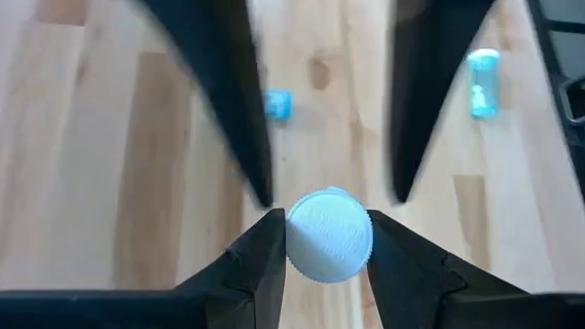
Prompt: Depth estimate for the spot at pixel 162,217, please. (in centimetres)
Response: 23.9

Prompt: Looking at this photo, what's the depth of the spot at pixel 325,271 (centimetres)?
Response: 9.1

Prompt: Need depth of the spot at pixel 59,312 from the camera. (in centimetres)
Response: 3.4

